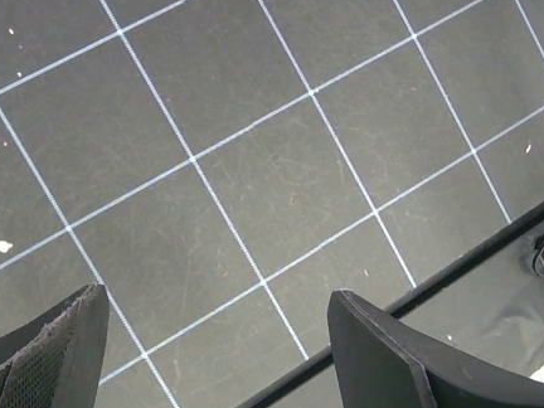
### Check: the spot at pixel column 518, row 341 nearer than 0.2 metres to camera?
Nope

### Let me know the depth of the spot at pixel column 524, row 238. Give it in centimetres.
44.2 centimetres

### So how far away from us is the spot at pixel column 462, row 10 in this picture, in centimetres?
44.4 centimetres

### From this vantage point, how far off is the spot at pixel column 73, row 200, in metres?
0.349 metres

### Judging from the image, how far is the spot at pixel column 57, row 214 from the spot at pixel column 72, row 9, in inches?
5.9 inches

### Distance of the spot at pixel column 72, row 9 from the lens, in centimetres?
36.0 centimetres

